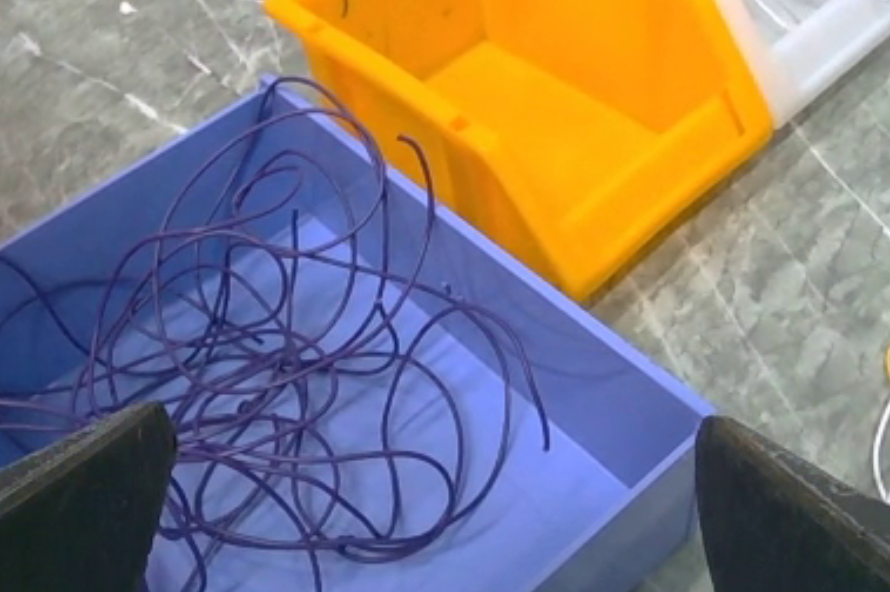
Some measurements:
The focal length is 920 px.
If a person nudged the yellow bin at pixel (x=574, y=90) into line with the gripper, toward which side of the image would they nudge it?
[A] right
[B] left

B

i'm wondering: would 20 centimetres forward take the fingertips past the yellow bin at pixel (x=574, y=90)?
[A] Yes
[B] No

B

